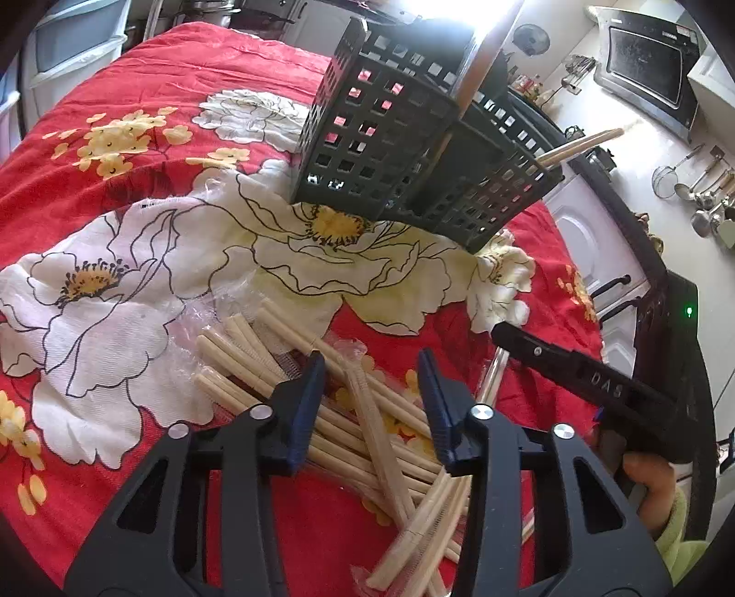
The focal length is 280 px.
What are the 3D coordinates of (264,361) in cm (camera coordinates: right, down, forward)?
(-4.4, 3.0, 11.5)

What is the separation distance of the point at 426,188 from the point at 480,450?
16.0 cm

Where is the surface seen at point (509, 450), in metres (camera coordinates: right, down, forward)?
(0.036, 0.039, 0.056)

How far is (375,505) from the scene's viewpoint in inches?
4.06

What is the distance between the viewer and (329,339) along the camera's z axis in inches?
5.31

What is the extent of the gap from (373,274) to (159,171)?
0.149 m

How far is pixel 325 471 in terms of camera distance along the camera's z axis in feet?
0.331

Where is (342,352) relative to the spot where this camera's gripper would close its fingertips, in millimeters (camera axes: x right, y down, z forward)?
(-11, -6, 3)

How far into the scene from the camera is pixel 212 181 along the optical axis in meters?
0.139

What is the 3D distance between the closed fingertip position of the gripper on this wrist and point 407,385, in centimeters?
2.8

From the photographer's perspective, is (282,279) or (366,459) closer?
(366,459)

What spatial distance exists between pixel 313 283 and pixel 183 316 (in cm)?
6.9

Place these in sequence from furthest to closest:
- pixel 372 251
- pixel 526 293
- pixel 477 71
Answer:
pixel 526 293
pixel 372 251
pixel 477 71

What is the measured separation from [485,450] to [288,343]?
9.5cm

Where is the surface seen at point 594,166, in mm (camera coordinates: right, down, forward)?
(590, -327, 501)

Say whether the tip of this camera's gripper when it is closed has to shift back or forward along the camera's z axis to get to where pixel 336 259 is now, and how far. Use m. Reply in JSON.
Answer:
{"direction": "forward", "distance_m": 0.029}

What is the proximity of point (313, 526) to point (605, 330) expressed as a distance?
1.995 feet

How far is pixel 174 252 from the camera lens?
0.114 m

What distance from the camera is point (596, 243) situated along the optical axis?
1.630 ft

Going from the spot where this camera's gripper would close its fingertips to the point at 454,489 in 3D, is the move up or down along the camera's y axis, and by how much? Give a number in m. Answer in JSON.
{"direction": "down", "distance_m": 0.061}

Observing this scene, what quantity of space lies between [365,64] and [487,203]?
13.5cm

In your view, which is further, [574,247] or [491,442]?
[574,247]

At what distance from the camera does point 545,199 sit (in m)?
0.692

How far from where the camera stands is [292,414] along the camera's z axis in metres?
0.076

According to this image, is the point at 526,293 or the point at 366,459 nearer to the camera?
the point at 366,459

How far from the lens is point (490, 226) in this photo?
8.49 inches

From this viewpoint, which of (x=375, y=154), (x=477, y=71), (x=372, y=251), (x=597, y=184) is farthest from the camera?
(x=597, y=184)
